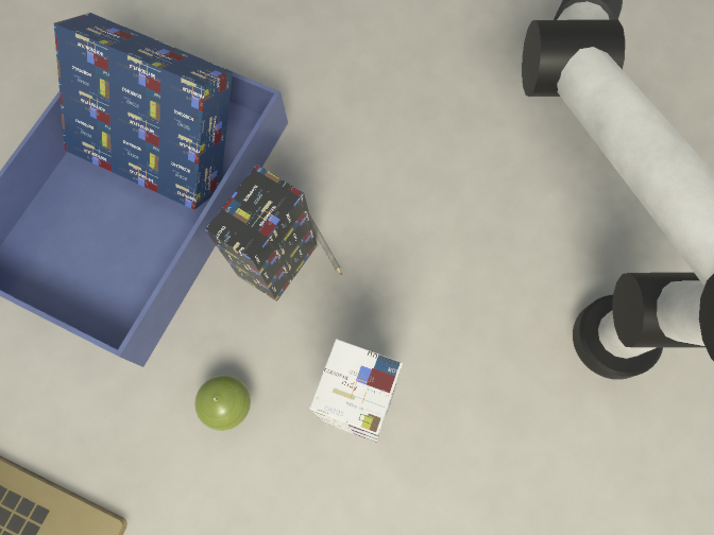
I need the depth offset of the pen at (325,247) relative to the box at (265,231), please. Reply in plain English.
The additional distance from the camera to the pen at (325,247), beyond the box at (265,231), is 158 millimeters.
I need the depth offset of the spot at pixel (85,311) relative to the spot at pixel (542,76), please. Reply in plain English.
The additional distance from the camera to the spot at pixel (85,311), beyond the spot at pixel (542,76), is 175 millimeters.
Which is closest to the camera between the spot at pixel (111,234) and the spot at pixel (608,329)? Reply in plain English.
Checking the spot at pixel (111,234) against the spot at pixel (608,329), the one with less depth is the spot at pixel (608,329).
